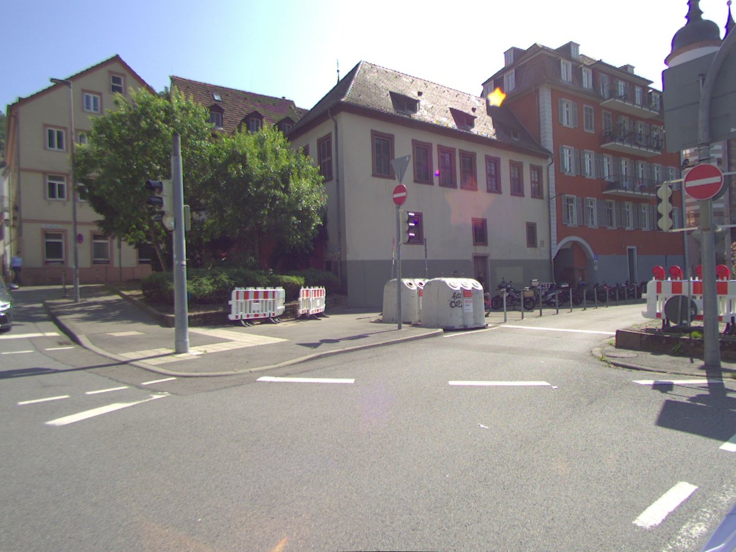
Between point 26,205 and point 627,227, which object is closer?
point 26,205

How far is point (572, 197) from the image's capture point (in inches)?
1343

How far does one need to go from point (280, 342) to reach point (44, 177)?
25503mm

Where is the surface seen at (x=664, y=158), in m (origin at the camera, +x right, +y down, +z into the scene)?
(27.31, -10.42, 40.79)

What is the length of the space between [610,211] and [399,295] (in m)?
31.2

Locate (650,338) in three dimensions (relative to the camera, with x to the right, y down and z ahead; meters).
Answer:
(5.84, 1.25, 9.18)

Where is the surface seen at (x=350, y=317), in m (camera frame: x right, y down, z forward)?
(-0.61, 1.45, 16.55)

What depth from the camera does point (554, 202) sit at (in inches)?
1290

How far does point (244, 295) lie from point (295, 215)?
163 inches

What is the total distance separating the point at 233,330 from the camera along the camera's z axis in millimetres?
12144

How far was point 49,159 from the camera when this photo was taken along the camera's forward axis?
27.8 m

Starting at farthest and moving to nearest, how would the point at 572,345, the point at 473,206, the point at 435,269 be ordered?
the point at 473,206 > the point at 435,269 > the point at 572,345

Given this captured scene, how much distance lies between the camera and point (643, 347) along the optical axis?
30.6 ft

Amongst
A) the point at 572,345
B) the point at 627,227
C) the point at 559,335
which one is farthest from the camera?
the point at 627,227

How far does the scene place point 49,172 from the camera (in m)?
27.7

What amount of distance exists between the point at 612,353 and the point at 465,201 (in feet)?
63.6

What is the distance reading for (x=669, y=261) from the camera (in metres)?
40.5

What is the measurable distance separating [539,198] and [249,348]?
2754 centimetres

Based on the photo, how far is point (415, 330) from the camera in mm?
12190

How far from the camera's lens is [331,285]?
21111mm

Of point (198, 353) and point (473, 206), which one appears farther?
point (473, 206)

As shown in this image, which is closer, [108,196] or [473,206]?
[108,196]

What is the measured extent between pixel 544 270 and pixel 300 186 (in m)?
22.0
